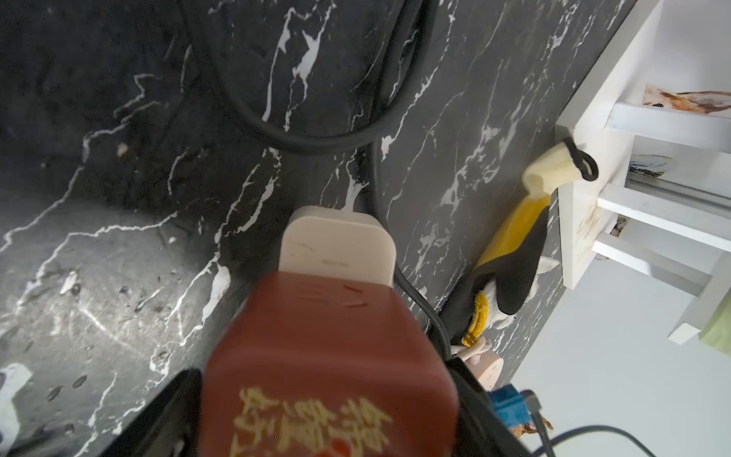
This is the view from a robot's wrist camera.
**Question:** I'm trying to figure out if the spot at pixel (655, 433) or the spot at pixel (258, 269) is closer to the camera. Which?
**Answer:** spot at pixel (258, 269)

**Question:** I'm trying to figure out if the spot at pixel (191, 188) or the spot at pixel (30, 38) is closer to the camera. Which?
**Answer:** spot at pixel (30, 38)

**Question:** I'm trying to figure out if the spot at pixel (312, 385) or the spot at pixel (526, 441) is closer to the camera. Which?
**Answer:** spot at pixel (312, 385)

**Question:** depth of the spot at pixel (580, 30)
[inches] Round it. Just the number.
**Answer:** 11

